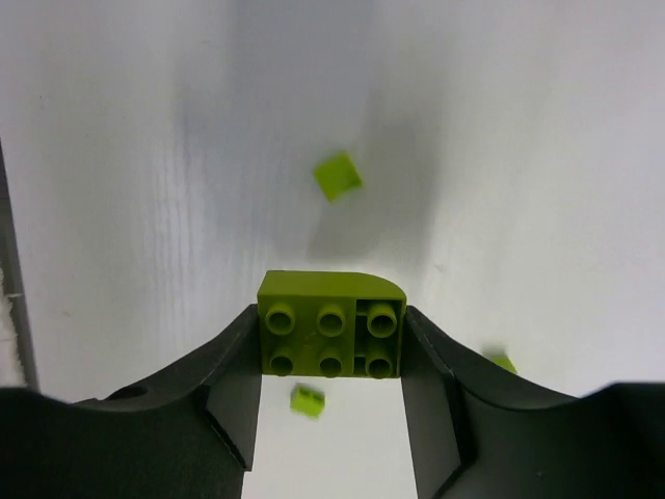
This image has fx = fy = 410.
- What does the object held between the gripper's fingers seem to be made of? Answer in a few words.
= Green plastic
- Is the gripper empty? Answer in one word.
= No
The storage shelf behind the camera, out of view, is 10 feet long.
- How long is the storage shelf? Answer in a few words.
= 10 feet
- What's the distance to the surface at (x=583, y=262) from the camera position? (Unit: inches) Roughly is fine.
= 7
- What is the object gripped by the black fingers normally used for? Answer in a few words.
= Building things in play
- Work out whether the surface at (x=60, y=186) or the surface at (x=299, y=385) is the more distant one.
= surface at (x=299, y=385)
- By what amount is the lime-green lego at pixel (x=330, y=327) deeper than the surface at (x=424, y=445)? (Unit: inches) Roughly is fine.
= 1
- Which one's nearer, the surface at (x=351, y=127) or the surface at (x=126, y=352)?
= surface at (x=351, y=127)
